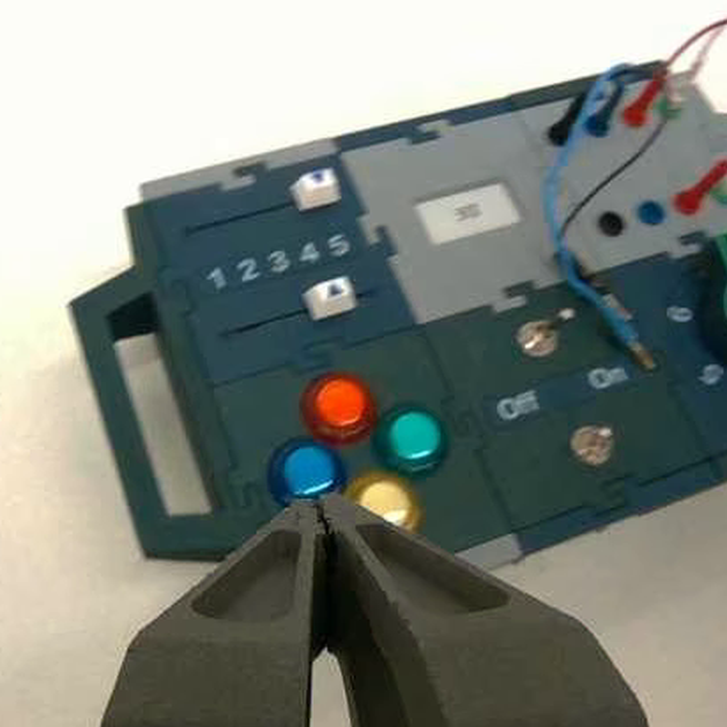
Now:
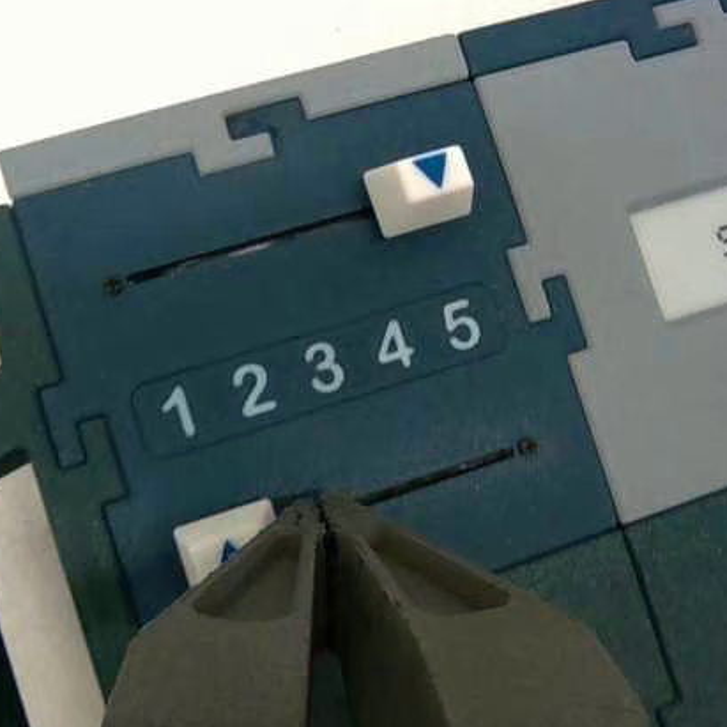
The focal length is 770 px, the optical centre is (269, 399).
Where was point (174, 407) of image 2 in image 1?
[214, 276]
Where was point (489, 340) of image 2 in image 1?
[352, 251]
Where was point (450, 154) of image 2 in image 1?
[325, 172]
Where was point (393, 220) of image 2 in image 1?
[303, 201]
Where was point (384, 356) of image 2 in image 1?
[305, 257]
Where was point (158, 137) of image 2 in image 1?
[205, 177]
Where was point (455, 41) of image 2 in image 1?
[331, 140]
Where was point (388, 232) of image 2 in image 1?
[301, 207]
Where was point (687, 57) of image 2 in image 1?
[434, 143]
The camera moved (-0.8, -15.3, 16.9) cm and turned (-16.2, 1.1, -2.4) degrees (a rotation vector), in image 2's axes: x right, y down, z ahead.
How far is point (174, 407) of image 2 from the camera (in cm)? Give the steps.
Match in image 1: (214, 276)
Lens distortion: small
Without the rotation = (214, 276) rotated by (16.2, -1.1, 2.4) degrees = (204, 32)
Shift in y = 32 − 407 = -375 px
Pixels from centre = 32 − 399 = -367 px
Depth = (focal length × move down − pixels from centre × move ahead) / shift = (770 × (-15.3) − (-367) × 16.9) / (-375) = (-11781 − (-6202.3)) / (-375) = -5578.7 / (-375) = 14.9 cm
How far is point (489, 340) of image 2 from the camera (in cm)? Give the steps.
Match in image 1: (352, 251)
Lens distortion: small
Without the rotation = (352, 251) rotated by (16.2, -1.1, 2.4) degrees = (356, 10)
Shift in y = 10 − 340 = -330 px
Pixels from centre = 10 − 399 = -389 px
Depth = (focal length × move down − pixels from centre × move ahead) / shift = (770 × (-15.3) − (-389) × 16.9) / (-330) = (-11781 − (-6574.1)) / (-330) = -5206.9 / (-330) = 15.8 cm
